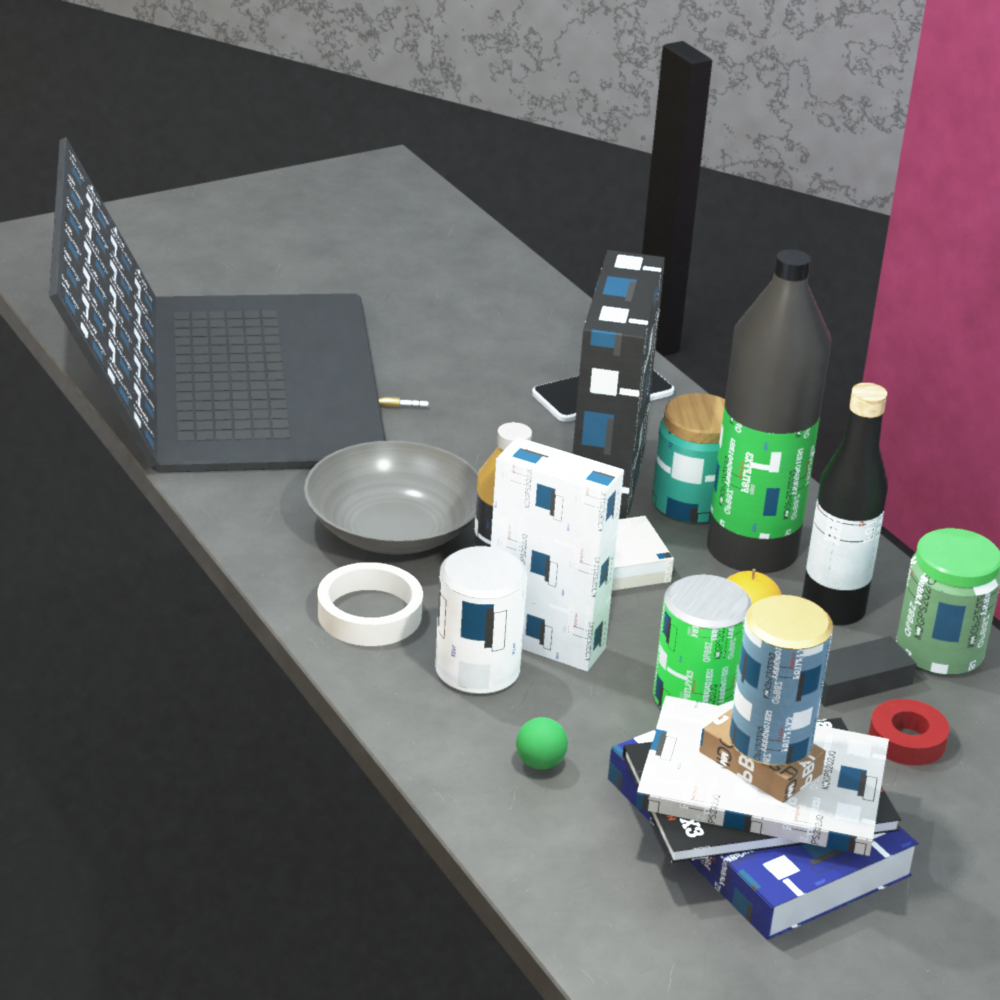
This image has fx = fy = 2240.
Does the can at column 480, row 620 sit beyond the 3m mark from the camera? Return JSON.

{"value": false}

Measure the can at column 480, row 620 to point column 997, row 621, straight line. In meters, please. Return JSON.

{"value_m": 1.76}

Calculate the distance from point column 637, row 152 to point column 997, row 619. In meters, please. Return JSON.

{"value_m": 1.72}

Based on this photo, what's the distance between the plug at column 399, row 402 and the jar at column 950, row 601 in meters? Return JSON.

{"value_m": 0.65}

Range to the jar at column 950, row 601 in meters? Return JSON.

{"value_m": 1.94}

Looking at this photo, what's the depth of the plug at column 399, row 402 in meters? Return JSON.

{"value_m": 2.32}

